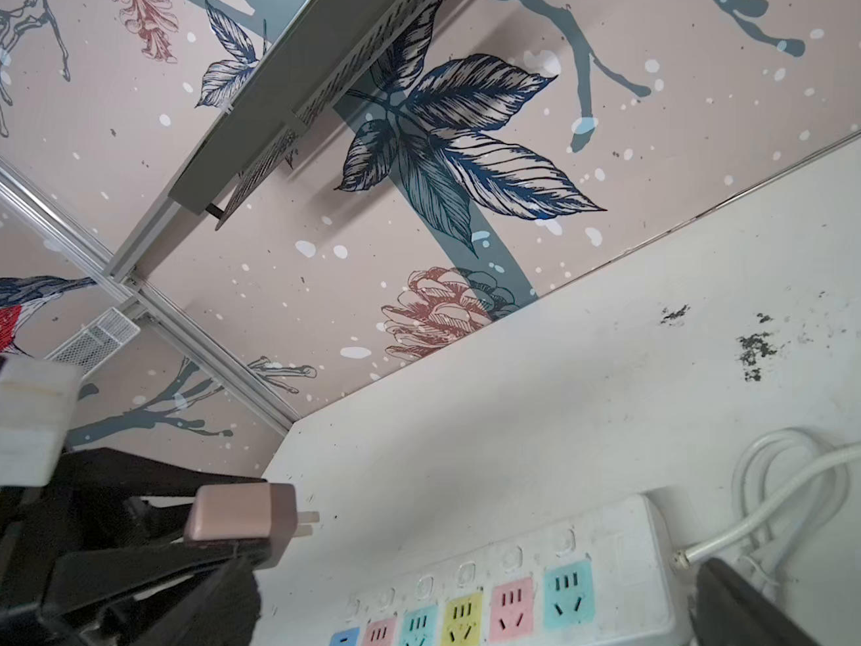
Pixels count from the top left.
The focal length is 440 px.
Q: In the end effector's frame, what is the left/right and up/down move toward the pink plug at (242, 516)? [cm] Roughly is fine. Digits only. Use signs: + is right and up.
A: -11, -8
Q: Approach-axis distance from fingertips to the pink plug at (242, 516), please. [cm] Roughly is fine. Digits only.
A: 9
